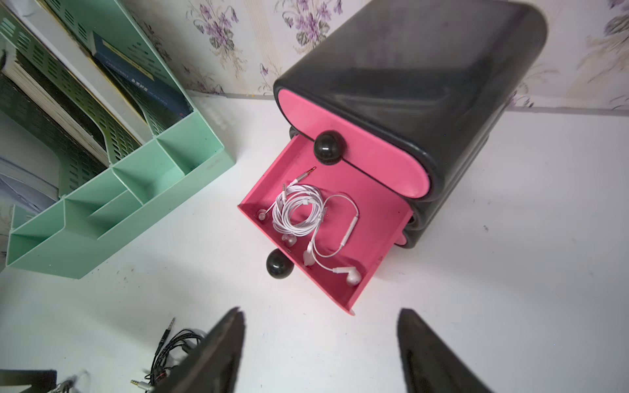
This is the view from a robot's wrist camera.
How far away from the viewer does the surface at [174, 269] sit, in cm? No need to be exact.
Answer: It's roughly 35 cm from the lens.
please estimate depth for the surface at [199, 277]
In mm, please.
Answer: Roughly 334 mm from the viewpoint.
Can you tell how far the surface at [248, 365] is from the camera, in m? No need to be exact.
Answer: 0.27 m.
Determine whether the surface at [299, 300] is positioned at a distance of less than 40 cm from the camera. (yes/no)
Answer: Yes
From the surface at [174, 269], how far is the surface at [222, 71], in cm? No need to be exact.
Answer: ~43 cm
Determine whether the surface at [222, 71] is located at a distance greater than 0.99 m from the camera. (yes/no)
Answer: No
